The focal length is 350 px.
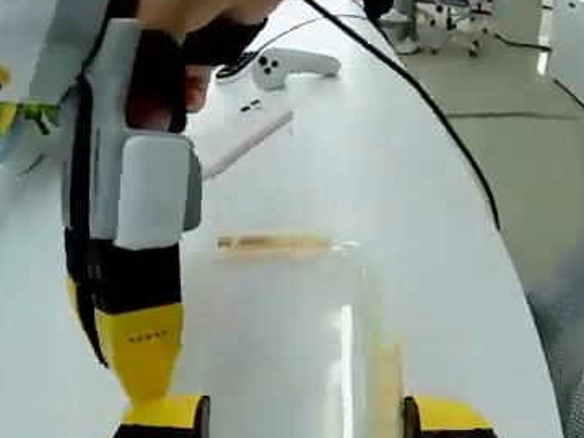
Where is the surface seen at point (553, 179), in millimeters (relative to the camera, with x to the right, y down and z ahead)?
(1276, -212, 1326)

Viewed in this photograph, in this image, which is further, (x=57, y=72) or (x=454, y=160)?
(x=454, y=160)

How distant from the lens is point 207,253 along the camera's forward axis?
28.4 centimetres

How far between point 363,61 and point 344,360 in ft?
1.611

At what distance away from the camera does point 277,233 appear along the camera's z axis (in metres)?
0.284

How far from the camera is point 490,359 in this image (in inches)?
6.92

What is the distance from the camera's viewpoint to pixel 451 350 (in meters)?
0.187

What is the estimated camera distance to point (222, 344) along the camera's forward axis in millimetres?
222

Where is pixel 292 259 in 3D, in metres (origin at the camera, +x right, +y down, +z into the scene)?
(0.000, 0.031, 0.261)

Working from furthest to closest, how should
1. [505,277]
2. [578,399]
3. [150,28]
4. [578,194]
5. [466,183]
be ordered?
[578,194], [466,183], [505,277], [578,399], [150,28]

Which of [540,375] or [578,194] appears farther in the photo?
[578,194]

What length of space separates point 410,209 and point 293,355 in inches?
6.05

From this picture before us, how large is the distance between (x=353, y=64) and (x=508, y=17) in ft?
11.069

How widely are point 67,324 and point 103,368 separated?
0.073 metres

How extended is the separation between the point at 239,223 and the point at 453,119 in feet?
6.123

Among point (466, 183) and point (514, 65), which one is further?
point (514, 65)

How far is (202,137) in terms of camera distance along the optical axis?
410mm

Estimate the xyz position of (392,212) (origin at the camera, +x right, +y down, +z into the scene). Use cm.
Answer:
(8.3, -0.6, 27.8)

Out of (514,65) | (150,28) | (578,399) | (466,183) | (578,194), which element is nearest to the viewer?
(150,28)

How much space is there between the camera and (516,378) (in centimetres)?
16.2

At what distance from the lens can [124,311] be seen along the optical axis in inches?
3.79

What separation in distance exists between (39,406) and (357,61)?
2.055 feet

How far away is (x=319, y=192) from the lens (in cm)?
31.0
